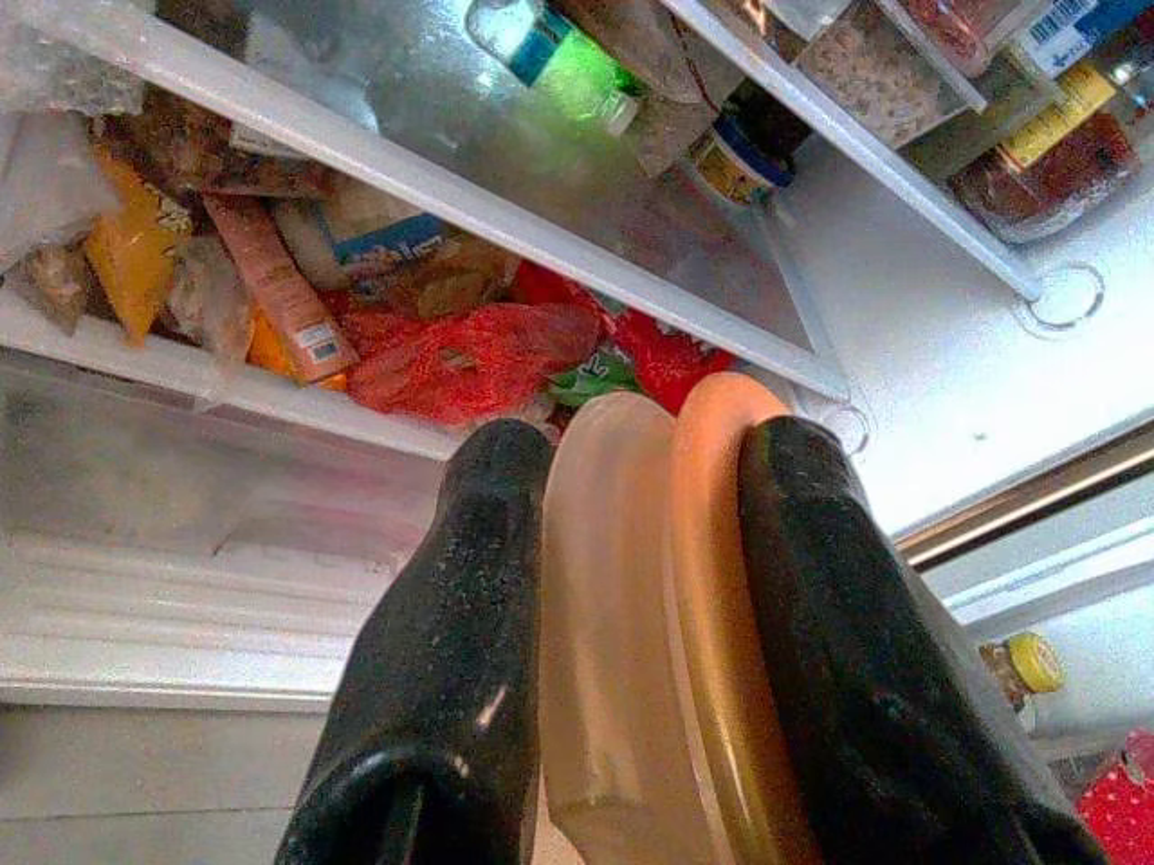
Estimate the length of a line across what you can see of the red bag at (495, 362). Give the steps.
True size ≈ 18.3 cm
Edge pixels: (351, 370), (587, 358)
Apparent size = √((587 - 351)² + (370 - 358)²) = 236 px
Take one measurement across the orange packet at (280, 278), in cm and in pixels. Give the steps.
True size ≈ 3.6 cm
Edge pixels: (250, 294), (297, 270)
Apparent size = √((297 - 250)² + (294 - 270)²) = 53 px
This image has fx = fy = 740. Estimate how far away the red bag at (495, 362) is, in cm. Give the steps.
Depth = focal length × true size / apparent size = 740 × 18.3 / 236 = 57.4 cm
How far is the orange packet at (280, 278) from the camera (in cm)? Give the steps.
Depth = focal length × true size / apparent size = 740 × 3.6 / 53 = 50.3 cm
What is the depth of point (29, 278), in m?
0.446
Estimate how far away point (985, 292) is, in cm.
55.9
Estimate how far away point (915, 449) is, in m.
0.586
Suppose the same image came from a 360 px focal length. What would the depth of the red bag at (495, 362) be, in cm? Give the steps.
Depth = focal length × true size / apparent size = 360 × 18.3 / 236 = 27.9 cm
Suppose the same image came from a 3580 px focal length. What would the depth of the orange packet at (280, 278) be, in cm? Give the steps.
Depth = focal length × true size / apparent size = 3580 × 3.6 / 53 = 243.2 cm
